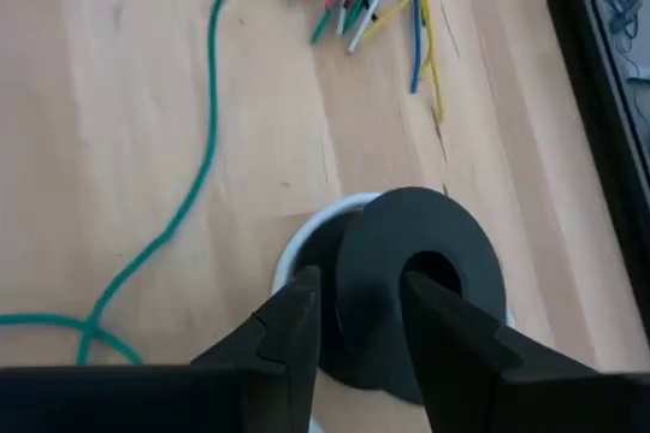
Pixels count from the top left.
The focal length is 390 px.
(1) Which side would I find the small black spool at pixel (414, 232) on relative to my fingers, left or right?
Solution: Right
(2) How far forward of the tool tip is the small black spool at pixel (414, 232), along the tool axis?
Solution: 1.7 cm
